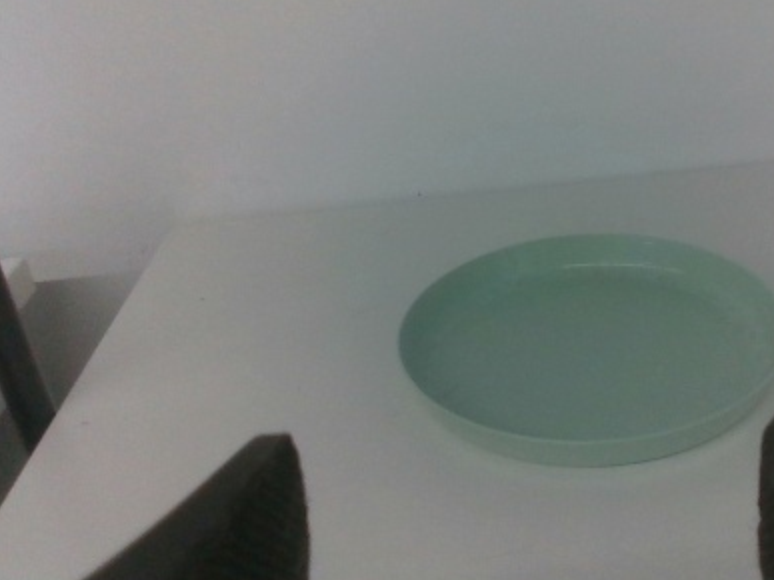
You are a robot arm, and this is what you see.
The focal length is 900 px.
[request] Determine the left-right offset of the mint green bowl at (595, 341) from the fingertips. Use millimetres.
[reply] About 42 millimetres to the right, I think.
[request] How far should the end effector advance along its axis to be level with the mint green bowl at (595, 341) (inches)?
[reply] Still 12.7 inches.
